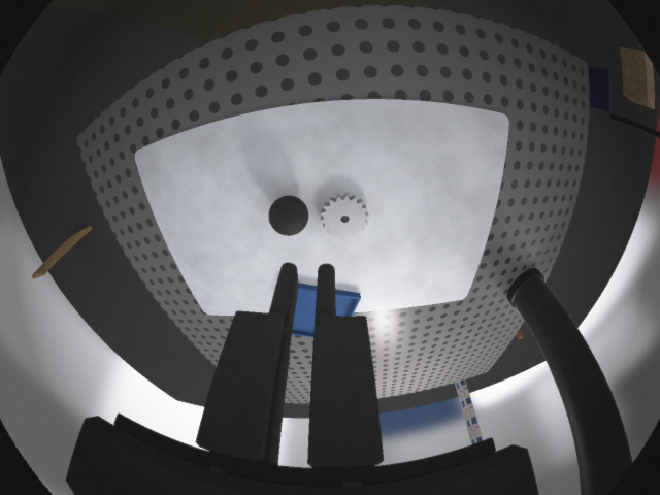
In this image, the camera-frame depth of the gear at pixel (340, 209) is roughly 9.8 inches.
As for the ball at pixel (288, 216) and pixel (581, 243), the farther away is pixel (581, 243).
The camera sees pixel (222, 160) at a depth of 8.8 inches.
